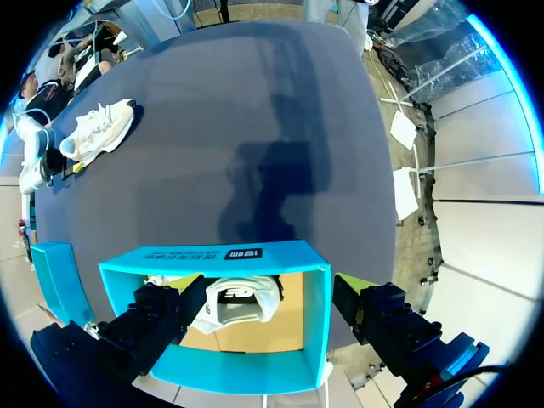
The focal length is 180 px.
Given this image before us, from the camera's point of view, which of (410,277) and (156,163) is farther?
(410,277)

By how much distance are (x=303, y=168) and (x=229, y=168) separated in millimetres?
144

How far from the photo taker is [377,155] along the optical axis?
344 millimetres

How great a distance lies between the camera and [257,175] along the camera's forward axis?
0.335 m

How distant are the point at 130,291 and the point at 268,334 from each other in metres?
0.320

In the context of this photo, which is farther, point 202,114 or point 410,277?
point 410,277

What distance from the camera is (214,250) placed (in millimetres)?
298

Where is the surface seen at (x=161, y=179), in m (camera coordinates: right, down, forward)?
(-0.230, -0.060, 0.328)

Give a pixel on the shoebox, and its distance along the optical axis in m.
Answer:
[314,324], 0.256 m

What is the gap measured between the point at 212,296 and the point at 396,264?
149.0 cm

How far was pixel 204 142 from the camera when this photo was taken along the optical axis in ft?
1.081

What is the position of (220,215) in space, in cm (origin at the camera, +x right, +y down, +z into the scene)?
(-9.6, 1.4, 33.5)

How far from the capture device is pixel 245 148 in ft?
1.093

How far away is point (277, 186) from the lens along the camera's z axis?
1.107 ft

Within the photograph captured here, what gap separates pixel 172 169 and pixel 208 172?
8.3 centimetres

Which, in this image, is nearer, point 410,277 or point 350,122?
point 350,122

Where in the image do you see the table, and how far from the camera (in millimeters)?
[195,127], 328 millimeters

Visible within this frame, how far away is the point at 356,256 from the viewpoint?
0.348m

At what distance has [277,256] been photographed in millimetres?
250
